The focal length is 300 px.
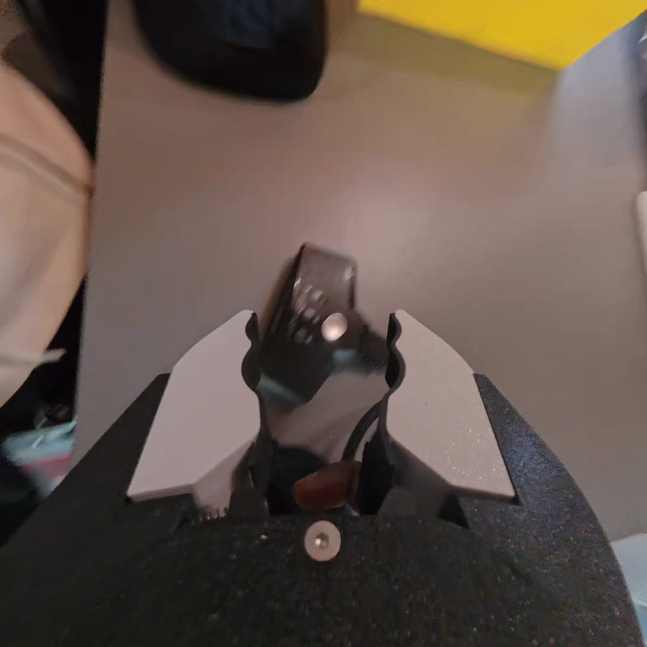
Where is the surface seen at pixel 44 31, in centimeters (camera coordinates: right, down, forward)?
(-24.5, -25.6, 27.8)

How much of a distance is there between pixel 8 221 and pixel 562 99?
0.503 meters

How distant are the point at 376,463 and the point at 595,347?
0.926 ft

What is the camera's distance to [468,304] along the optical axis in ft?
0.834

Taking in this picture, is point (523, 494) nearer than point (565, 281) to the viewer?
Yes

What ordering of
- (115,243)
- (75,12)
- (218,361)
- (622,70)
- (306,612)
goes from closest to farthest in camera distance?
(306,612) < (218,361) < (115,243) < (75,12) < (622,70)

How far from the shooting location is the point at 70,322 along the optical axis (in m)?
0.187

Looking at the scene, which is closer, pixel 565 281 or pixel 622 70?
pixel 565 281

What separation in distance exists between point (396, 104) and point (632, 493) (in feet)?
1.409

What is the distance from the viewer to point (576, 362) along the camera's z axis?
289mm

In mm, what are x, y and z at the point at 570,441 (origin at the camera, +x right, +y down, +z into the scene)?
(227, 109, 270)

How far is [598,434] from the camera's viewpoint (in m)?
0.284

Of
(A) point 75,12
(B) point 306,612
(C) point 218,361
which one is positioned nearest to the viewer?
(B) point 306,612

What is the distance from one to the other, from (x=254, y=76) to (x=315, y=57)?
4.7 centimetres

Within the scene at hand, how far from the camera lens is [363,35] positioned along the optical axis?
0.257 meters

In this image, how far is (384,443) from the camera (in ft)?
0.243

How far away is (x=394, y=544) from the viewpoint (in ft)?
0.159

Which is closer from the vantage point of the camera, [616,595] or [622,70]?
[616,595]

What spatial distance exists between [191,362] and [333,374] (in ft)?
0.400

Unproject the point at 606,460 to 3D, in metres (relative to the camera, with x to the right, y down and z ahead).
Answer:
(0.273, 0.133, 0.282)

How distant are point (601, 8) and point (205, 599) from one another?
0.484 m

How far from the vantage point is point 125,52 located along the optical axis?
7.52 inches

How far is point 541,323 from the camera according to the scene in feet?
0.920
